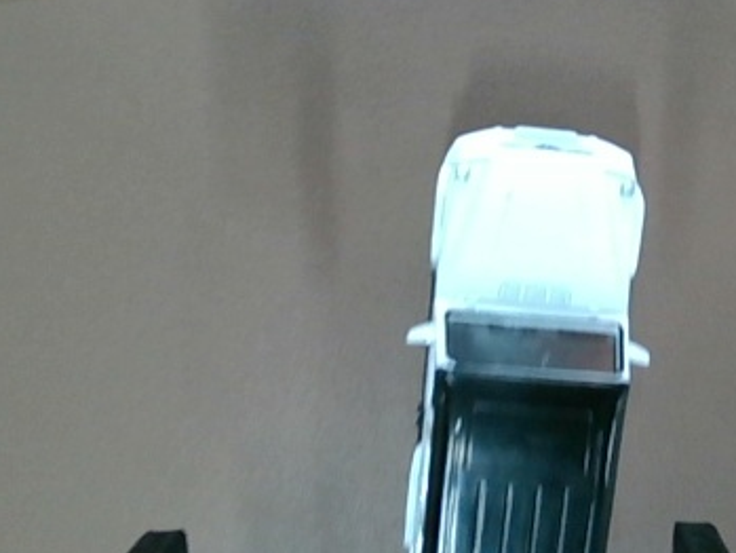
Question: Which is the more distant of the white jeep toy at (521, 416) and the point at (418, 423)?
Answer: I think the point at (418, 423).

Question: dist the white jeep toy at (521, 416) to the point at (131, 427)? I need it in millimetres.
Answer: It's about 121 millimetres.

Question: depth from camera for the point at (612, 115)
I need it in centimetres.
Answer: 21 centimetres from the camera.

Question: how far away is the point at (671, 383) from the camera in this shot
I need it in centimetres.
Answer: It's roughly 22 centimetres from the lens.

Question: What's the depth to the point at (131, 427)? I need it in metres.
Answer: Close to 0.24 metres.

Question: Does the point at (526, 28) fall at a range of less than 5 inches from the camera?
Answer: no

